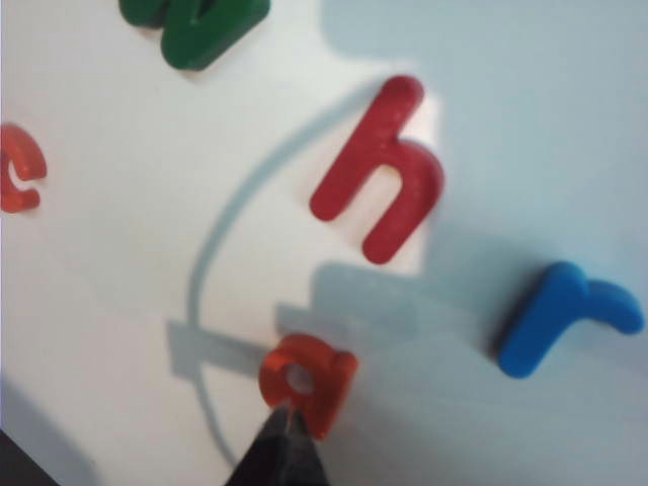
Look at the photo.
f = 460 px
Query: From where the camera stands, is the surface at (58, 152) or the surface at (376, 292) closer?
Result: surface at (376, 292)
Query: What depth does the camera see the surface at (313, 366) at, in inches?
Result: 4.1
Query: Camera-to-surface at (240, 411) range, in inches?
Result: 4.9
